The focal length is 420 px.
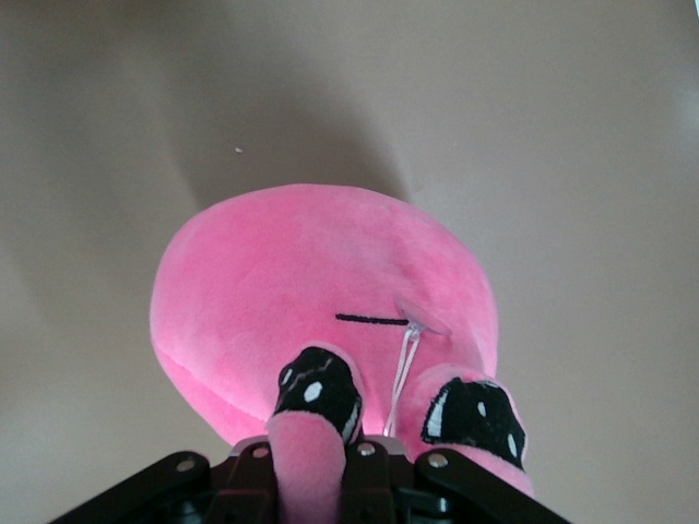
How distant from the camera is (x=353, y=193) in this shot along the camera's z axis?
0.781ft

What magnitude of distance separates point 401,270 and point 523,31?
1.035 ft

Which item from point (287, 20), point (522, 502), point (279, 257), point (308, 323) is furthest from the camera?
point (287, 20)

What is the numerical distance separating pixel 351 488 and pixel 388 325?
0.089 m

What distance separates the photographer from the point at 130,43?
1.274 feet

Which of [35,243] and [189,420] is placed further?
[189,420]

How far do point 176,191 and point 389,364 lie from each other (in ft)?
1.107

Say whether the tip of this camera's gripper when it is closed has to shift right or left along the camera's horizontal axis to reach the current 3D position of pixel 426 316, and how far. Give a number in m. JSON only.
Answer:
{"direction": "right", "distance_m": 0.043}

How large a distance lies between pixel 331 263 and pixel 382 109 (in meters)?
0.253

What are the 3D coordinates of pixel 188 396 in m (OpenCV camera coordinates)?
(-0.079, 0.064, 0.203)

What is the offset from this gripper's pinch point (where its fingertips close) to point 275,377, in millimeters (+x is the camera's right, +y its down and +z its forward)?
(-20, -14, 6)

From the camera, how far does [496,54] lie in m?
0.387

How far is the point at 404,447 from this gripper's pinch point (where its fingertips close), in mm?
39

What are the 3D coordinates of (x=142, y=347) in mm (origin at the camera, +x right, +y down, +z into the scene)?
(-232, 93, 465)

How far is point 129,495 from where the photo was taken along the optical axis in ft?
0.323

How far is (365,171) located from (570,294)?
0.252m

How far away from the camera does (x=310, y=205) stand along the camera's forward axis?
222 millimetres

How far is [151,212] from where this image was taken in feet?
1.402

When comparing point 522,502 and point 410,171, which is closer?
point 522,502

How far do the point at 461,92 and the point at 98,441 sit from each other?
55.7 centimetres

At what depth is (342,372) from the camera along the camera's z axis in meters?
0.142

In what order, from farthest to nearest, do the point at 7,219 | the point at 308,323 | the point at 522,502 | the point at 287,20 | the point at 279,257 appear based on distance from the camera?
the point at 7,219
the point at 287,20
the point at 279,257
the point at 308,323
the point at 522,502

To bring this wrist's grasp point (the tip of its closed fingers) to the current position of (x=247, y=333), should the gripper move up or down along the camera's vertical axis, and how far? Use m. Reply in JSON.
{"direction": "up", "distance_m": 0.030}

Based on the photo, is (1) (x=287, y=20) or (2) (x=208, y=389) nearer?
(2) (x=208, y=389)

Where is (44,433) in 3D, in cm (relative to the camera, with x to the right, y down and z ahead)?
(-36.3, 20.1, 49.4)

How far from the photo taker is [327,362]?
0.144 m

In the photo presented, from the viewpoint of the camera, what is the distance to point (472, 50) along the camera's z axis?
387 millimetres
